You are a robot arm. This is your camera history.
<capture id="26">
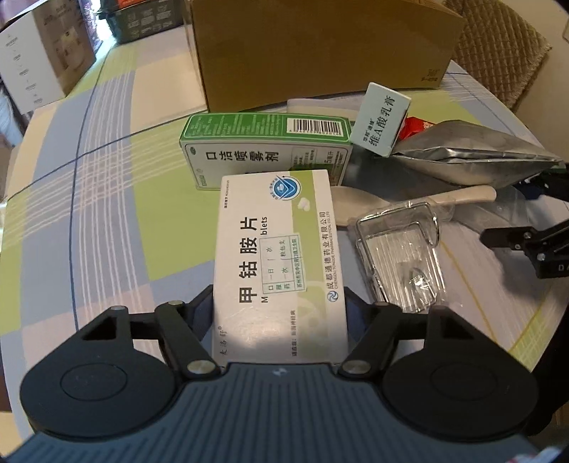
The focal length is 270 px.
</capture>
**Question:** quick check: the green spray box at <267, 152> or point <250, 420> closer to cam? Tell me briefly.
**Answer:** Pretty sure it's point <250, 420>.

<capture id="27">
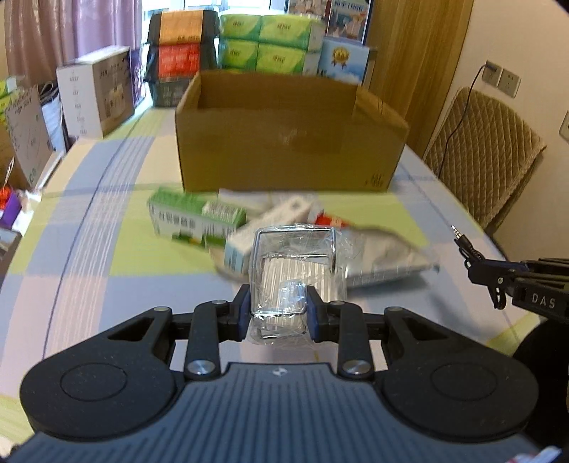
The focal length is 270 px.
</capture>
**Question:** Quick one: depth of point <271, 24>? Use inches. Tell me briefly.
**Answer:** I'd estimate 19.5 inches.

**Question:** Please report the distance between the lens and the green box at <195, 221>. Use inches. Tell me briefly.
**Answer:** Roughly 11.0 inches from the viewpoint.

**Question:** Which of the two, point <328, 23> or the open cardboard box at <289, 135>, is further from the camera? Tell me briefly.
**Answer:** Point <328, 23>, it's more distant.

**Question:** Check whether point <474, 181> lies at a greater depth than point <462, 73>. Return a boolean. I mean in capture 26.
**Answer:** false

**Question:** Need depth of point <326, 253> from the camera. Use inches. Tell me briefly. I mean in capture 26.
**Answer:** The camera is 5.7 inches from point <326, 253>.

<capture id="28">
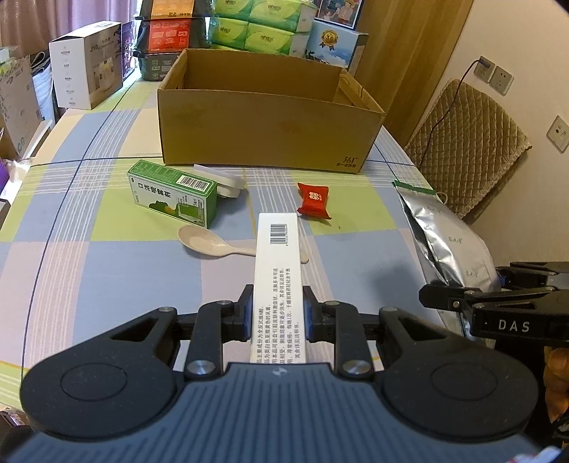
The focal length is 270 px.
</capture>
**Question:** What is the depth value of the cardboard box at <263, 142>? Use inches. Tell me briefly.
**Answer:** Its depth is about 15.0 inches.

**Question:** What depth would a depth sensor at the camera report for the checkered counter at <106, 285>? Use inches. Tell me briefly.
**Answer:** Depth: 9.7 inches.

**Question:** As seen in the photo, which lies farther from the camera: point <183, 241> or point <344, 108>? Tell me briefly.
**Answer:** Point <344, 108> is further.

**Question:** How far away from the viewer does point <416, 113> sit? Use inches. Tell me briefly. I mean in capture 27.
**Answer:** 35.9 inches or so.

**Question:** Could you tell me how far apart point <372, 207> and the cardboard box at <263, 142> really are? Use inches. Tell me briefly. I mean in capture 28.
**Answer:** ~7.9 inches

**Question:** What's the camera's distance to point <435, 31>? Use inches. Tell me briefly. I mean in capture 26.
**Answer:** Roughly 8.3 inches.

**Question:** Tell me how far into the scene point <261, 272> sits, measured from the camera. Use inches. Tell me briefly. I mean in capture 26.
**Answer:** Roughly 5.5 inches.

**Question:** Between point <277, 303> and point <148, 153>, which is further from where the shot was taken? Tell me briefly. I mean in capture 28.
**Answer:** Point <148, 153> lies farther out.

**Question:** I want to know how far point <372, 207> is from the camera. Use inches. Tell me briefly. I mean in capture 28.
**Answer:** The camera is 16.3 inches from point <372, 207>.

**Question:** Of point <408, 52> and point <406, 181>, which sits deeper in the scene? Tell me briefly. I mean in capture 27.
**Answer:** Point <408, 52> is the more distant one.

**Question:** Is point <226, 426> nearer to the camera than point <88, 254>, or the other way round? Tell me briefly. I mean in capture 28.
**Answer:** Closer: point <226, 426>

